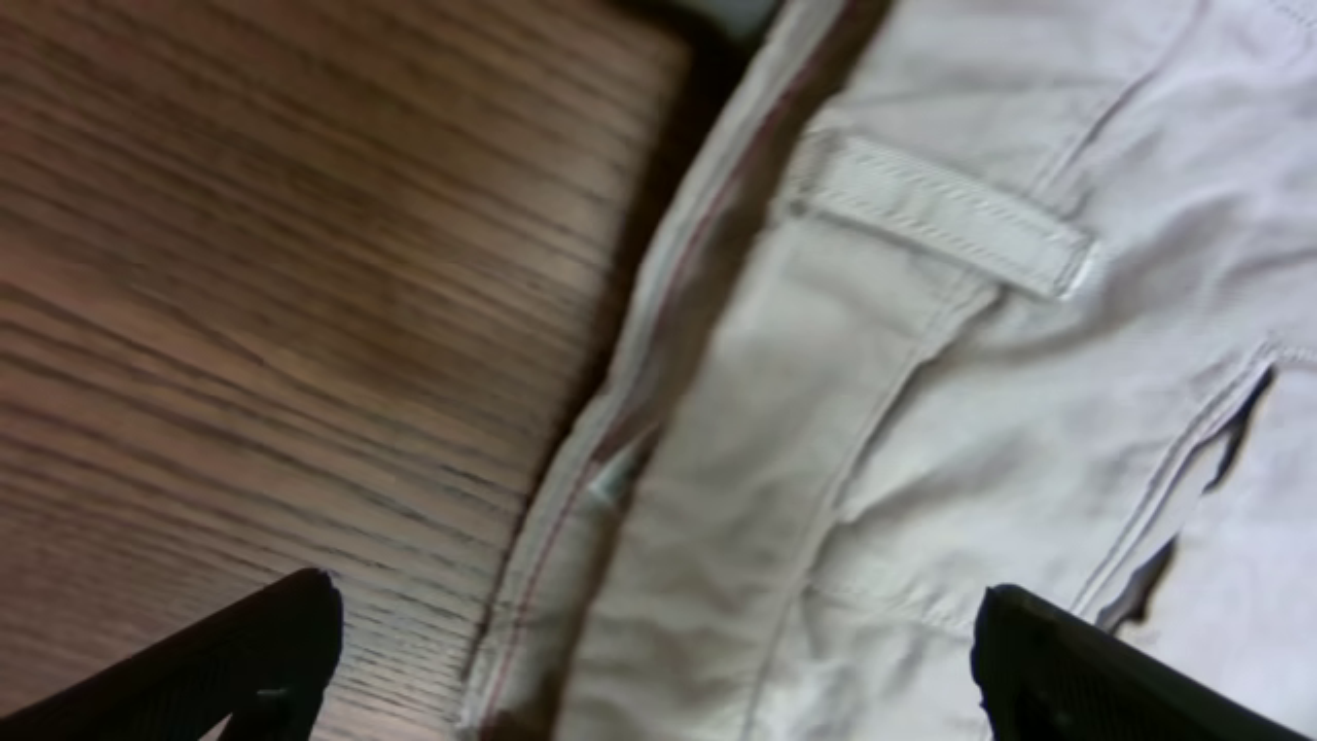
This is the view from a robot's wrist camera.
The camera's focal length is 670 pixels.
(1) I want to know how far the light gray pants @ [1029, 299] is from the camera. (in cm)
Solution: Approximately 11.8 cm.
